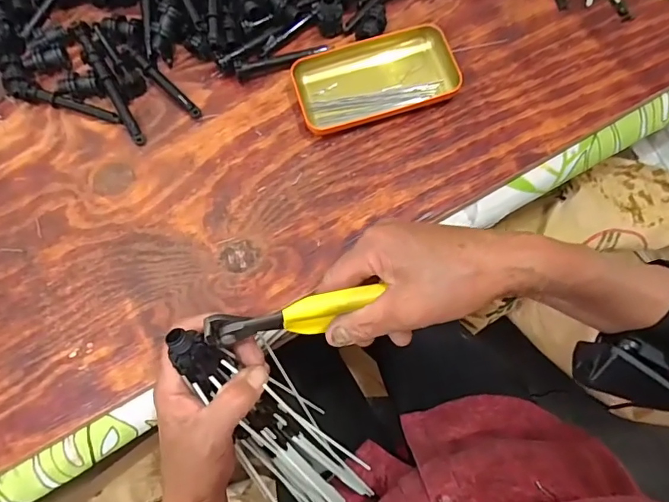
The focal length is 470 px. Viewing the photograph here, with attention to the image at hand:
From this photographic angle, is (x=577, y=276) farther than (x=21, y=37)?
No

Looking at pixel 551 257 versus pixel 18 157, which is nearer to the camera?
pixel 551 257

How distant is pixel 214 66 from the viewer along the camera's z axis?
1.493 ft

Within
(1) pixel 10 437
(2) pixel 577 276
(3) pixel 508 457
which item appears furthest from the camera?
(3) pixel 508 457

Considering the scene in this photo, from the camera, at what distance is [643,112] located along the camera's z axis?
455 millimetres

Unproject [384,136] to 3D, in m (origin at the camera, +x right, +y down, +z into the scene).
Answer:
(0.045, -0.104, 0.428)

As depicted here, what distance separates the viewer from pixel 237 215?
0.41 meters

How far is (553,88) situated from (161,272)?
1.280 feet

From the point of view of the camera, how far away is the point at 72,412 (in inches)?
14.43

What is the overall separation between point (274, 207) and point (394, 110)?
14.2 cm

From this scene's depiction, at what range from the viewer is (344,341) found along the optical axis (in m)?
0.31

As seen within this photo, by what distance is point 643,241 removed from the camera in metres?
0.56

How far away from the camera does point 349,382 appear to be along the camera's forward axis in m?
0.61

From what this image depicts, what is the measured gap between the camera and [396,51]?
17.49 inches

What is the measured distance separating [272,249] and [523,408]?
0.36 m

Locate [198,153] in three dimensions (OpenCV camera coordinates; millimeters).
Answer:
(-123, -89, 429)

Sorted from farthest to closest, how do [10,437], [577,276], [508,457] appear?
1. [508,457]
2. [10,437]
3. [577,276]

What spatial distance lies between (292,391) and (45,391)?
0.645ft

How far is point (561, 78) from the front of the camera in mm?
441

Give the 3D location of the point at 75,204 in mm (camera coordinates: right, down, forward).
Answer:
(-230, -41, 419)

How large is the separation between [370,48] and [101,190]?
0.918 ft

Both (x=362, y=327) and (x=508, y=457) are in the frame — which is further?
(x=508, y=457)

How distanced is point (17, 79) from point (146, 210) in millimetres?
179
